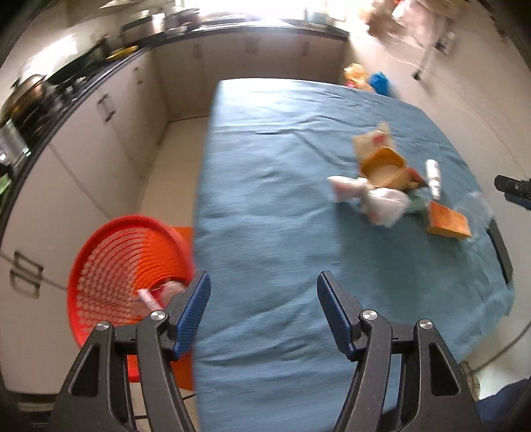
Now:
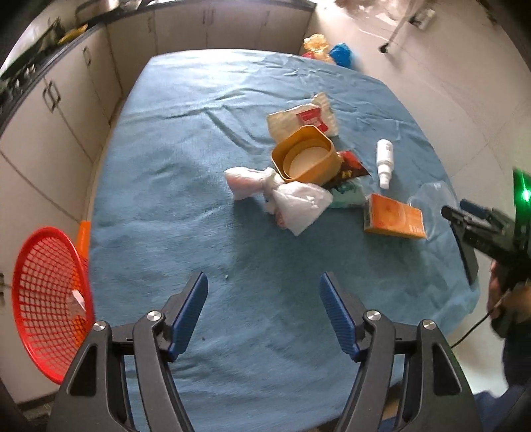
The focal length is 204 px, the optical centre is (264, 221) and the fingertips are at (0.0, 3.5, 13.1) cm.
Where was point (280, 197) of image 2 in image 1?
[374, 198]
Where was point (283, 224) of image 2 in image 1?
[376, 220]
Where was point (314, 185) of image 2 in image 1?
[398, 190]
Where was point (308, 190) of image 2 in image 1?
[395, 194]
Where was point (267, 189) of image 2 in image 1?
[363, 193]
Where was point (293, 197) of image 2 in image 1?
[385, 199]
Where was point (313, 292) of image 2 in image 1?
[398, 277]
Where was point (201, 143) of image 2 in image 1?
[298, 157]
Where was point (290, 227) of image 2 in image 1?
[382, 223]
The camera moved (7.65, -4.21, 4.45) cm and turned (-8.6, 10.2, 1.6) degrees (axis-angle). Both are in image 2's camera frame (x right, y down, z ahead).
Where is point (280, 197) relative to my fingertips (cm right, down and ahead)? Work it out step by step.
Match in image 1: (374, 198)
Lens distortion: too large to triangulate
Depth ≈ 18.9 cm
Right of the camera = (x - centre x) * depth / focal length = (280 - 264) * 18.9 / 204 = 1.5 cm
Down from the camera = (y - centre y) * depth / focal length = (197 - 221) * 18.9 / 204 = -2.2 cm
From the fingertips = (right, down, depth) - fingertips = (1.5, -2.2, 18.9) - (0.0, 3.5, 13.1) = (1.5, -5.7, 5.8) cm
Between the fingers? no
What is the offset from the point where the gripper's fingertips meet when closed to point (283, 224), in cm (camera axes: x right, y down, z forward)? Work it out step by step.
Match in image 1: (376, 220)
Lens distortion: too large to triangulate
Depth ≈ 20.8 cm
Right of the camera = (x - centre x) * depth / focal length = (283 - 264) * 20.8 / 204 = 1.9 cm
Down from the camera = (y - centre y) * depth / focal length = (224 - 221) * 20.8 / 204 = 0.3 cm
From the fingertips = (right, down, depth) - fingertips = (1.9, 0.3, 20.8) - (0.0, 3.5, 13.1) = (1.9, -3.2, 7.7) cm
Between the fingers? no
